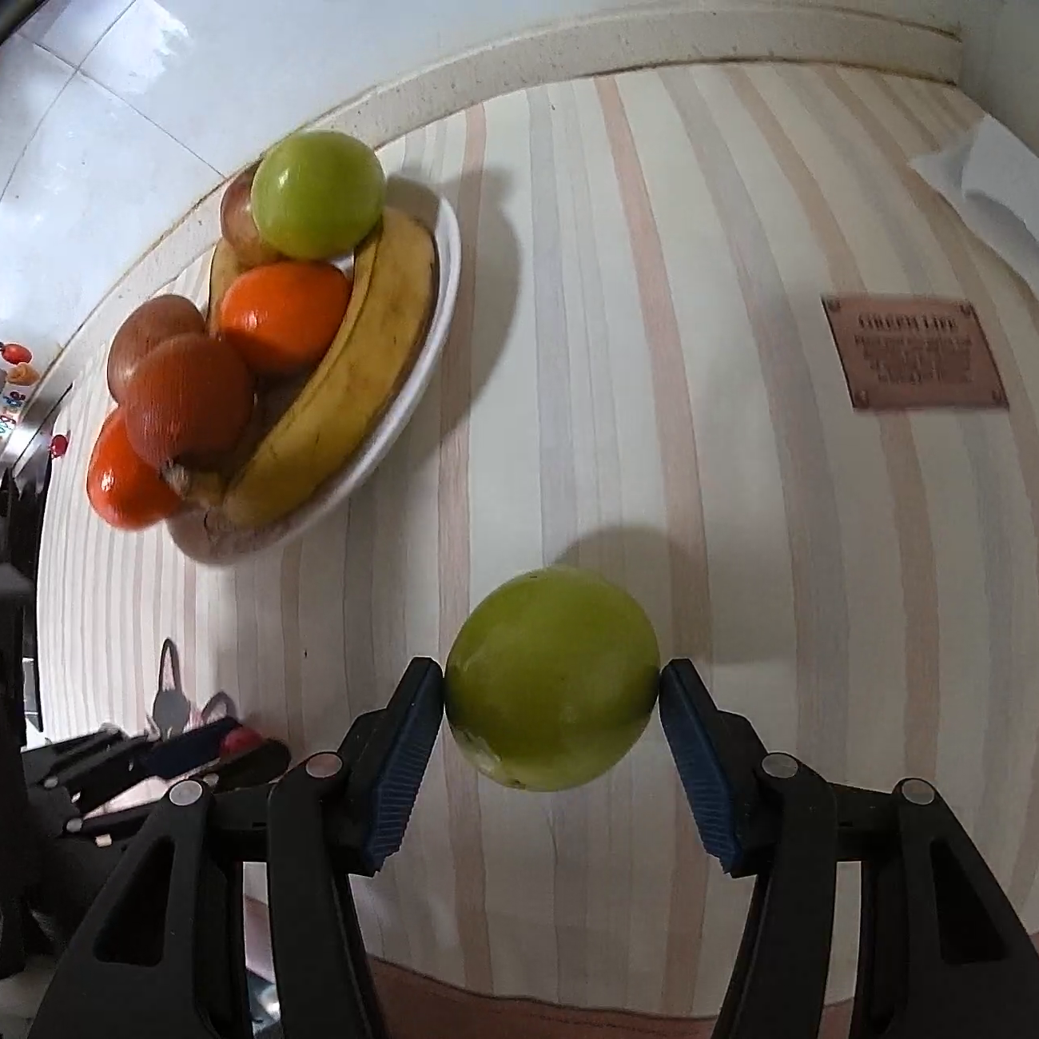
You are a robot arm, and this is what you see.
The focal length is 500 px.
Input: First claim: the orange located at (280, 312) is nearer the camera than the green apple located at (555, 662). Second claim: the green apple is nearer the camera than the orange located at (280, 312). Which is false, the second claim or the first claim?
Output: the first claim
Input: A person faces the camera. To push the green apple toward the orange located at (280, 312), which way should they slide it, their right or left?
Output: right
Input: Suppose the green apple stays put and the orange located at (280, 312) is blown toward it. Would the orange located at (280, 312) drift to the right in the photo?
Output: yes
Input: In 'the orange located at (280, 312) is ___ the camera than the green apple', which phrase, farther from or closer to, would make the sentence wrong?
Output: closer to
